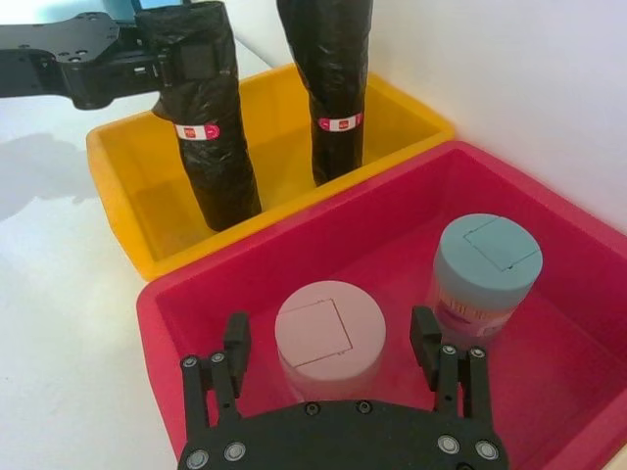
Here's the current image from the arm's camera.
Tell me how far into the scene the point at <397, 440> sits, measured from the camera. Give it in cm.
Roughly 10.1 centimeters.
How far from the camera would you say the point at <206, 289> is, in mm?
The point at <206, 289> sits about 215 millimeters away.
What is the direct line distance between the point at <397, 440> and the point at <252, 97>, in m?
About 0.317 meters, straight-line.
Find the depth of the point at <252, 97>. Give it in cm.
Approximately 35.0 centimeters.
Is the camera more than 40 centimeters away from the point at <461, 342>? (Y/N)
N
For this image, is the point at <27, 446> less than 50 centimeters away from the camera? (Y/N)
Y
